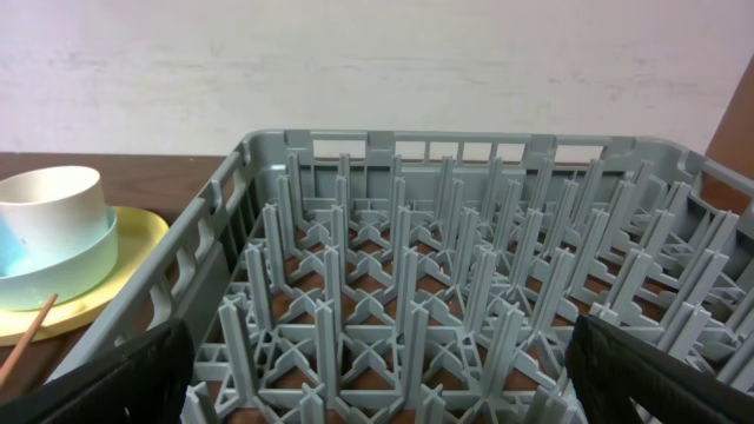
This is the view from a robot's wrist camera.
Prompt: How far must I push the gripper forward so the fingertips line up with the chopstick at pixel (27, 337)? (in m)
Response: 0.129 meters

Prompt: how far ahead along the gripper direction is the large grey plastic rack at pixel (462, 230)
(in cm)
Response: 21.9 centimeters

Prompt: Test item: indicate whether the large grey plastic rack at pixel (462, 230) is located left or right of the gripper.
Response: Right

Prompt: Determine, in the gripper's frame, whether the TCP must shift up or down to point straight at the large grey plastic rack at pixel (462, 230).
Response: Down

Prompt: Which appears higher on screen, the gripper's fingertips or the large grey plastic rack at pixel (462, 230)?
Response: The large grey plastic rack at pixel (462, 230)

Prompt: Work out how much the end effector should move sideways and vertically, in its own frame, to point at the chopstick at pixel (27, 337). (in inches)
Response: Left: 9.5 inches / down: 4.6 inches

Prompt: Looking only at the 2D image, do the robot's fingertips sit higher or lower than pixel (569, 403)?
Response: Higher

